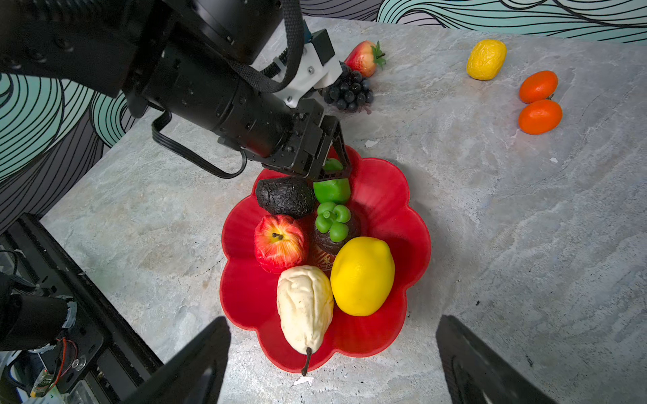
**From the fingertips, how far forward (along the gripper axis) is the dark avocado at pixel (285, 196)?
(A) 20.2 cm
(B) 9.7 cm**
(A) 20.2 cm

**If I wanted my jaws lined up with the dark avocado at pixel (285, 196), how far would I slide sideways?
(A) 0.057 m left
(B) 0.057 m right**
(A) 0.057 m left

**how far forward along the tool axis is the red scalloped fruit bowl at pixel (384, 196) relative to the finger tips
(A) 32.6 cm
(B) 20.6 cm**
(B) 20.6 cm

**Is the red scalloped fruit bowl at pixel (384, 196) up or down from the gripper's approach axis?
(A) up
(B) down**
(B) down

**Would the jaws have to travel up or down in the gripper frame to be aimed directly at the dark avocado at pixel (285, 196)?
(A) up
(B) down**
(B) down

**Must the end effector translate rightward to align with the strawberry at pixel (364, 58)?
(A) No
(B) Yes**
(B) Yes

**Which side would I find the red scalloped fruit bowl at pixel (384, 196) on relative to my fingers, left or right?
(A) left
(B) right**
(B) right

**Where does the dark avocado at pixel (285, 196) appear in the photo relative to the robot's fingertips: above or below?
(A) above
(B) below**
(A) above

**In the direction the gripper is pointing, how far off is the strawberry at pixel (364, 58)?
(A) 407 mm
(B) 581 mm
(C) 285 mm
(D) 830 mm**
(A) 407 mm

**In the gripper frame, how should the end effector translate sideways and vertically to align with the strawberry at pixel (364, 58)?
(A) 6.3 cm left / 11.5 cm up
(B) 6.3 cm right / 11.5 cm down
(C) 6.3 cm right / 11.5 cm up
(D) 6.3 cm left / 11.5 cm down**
(C) 6.3 cm right / 11.5 cm up

